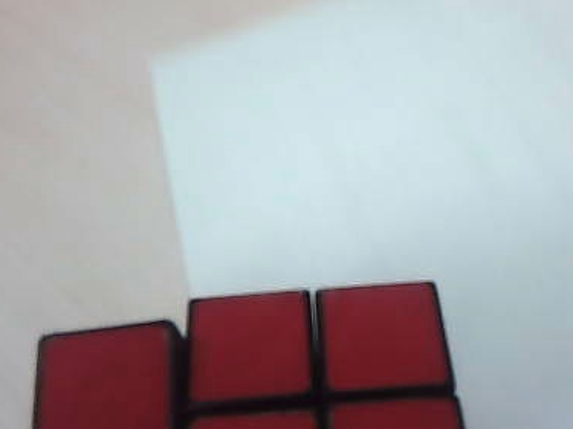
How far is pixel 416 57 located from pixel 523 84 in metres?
0.042

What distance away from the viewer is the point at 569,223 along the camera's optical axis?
186 millimetres

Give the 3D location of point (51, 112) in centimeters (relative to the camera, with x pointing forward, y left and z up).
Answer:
(29.1, 9.5, 4.2)

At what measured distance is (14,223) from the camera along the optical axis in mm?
252

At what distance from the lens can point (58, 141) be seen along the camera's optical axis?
277 millimetres

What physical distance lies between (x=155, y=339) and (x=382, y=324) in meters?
0.032

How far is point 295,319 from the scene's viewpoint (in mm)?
99

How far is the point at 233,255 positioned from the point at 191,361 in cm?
11.7

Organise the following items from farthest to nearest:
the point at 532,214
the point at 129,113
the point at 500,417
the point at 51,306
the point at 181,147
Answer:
1. the point at 129,113
2. the point at 181,147
3. the point at 51,306
4. the point at 532,214
5. the point at 500,417

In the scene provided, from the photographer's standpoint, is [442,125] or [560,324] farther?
[442,125]

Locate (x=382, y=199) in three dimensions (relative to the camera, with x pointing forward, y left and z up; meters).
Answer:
(0.211, -0.029, 0.005)

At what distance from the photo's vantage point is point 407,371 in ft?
0.307

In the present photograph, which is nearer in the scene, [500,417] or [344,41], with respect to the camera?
[500,417]

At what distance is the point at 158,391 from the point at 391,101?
168 millimetres

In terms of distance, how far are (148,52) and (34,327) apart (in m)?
0.134

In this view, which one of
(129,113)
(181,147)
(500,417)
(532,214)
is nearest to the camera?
(500,417)

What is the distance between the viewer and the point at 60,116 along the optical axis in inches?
11.30

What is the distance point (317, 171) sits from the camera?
0.744 feet

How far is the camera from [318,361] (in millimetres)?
96

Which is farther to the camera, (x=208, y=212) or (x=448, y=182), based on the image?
(x=208, y=212)

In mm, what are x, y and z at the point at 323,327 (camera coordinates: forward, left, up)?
(98, -5, -16)

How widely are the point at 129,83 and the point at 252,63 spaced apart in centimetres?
5.3

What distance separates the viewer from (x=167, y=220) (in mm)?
231
